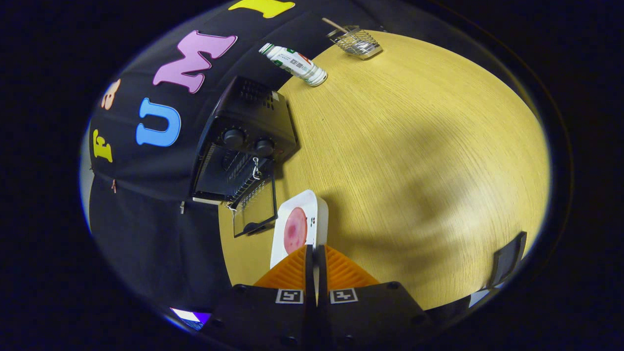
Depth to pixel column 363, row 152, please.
24 centimeters from the camera.
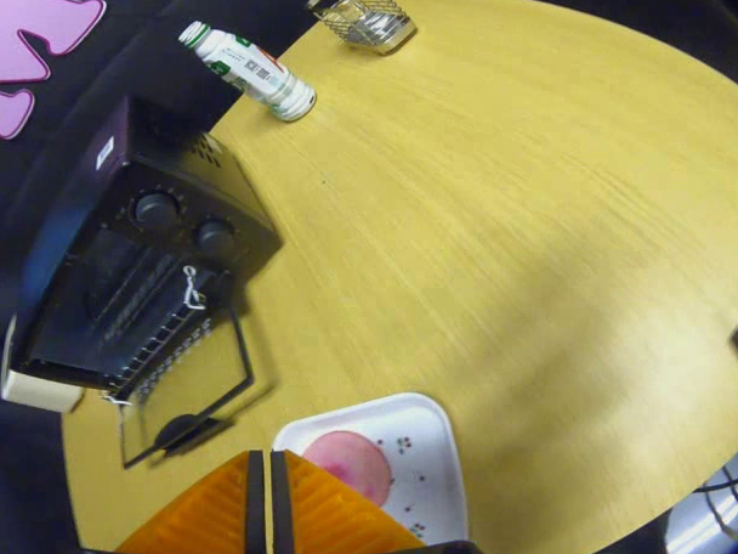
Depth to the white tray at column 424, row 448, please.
25 centimeters from the camera.
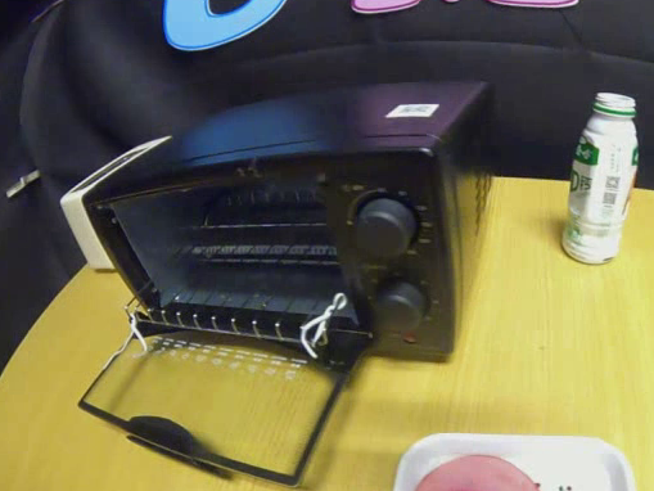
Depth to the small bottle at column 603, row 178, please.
33 centimeters from the camera.
